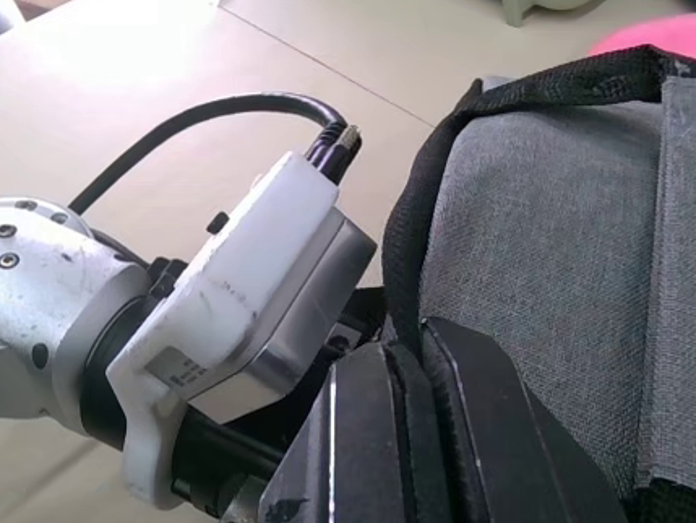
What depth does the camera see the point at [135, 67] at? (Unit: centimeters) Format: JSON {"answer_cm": 48.5}
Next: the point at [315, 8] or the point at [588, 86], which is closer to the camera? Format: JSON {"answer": "point at [588, 86]"}
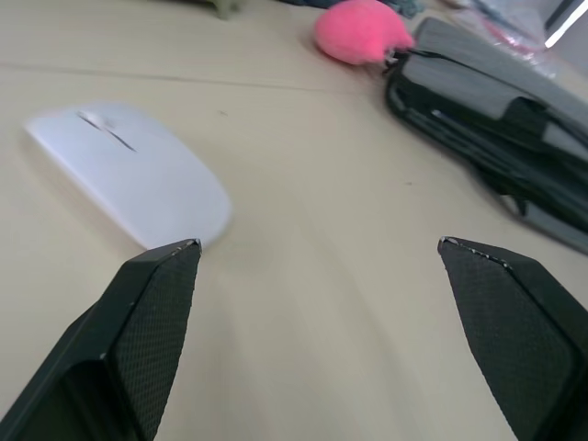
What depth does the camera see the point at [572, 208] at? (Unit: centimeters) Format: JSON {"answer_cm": 30.9}
